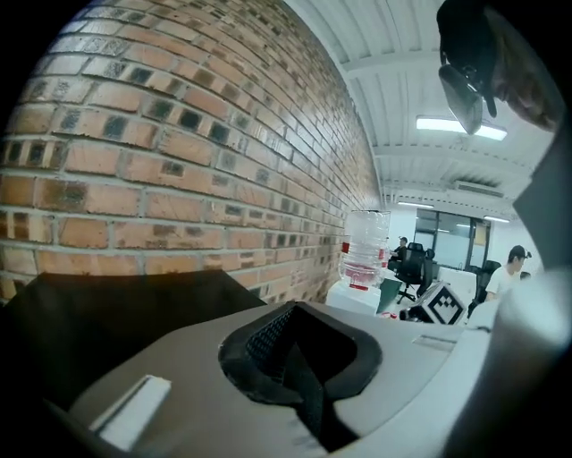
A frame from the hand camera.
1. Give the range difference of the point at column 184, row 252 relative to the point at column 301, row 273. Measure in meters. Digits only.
-0.380
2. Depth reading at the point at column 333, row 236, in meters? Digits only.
0.864
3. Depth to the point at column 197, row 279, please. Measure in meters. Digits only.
0.230
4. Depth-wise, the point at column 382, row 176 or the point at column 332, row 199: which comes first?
point at column 332, row 199
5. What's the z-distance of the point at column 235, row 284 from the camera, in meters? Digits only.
0.242
